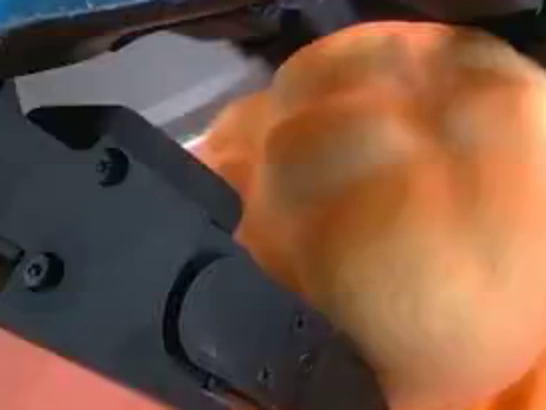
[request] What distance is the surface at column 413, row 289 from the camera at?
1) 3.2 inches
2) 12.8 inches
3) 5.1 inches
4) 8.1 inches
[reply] 3)
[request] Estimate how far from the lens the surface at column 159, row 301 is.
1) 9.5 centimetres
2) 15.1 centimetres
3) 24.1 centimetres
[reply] 1)
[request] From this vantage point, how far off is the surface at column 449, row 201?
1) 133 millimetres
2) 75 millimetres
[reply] 1)
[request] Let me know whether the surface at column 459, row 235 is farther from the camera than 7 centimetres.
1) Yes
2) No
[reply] 1)
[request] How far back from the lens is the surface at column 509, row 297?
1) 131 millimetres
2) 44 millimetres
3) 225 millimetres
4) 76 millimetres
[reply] 1)
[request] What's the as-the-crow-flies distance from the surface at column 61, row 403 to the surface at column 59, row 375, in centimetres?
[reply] 0.6 centimetres
